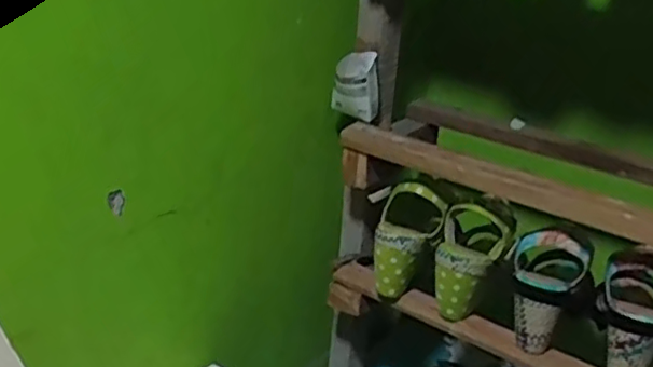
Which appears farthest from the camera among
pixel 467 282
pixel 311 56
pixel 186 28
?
pixel 311 56

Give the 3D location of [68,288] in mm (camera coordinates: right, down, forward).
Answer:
(-258, 105, 698)

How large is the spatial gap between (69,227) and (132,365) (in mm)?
191

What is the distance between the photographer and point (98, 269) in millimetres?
706

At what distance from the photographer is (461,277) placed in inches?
31.82

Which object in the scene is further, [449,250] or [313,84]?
[313,84]

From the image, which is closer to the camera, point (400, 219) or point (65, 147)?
point (65, 147)

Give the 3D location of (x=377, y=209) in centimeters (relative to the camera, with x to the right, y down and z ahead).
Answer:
(7.0, 3.6, 95.1)

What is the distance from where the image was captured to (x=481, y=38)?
1251 mm

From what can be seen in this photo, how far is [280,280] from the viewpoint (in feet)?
3.246

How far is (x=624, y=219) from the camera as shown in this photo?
0.698 meters

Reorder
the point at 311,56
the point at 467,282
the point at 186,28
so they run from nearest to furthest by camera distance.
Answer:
the point at 186,28, the point at 467,282, the point at 311,56

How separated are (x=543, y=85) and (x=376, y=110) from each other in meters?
0.465

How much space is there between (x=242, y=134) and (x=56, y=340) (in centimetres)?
30.9

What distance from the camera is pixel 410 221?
0.895m

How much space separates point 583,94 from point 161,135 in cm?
74.1

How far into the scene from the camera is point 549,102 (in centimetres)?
126.8

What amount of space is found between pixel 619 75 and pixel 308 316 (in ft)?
1.896

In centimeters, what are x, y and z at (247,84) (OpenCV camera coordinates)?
(-9.3, -11.6, 82.5)

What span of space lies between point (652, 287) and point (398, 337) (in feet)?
1.481

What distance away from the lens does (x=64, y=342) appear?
715mm

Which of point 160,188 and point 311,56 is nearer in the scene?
point 160,188

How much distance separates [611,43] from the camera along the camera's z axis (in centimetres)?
98.1
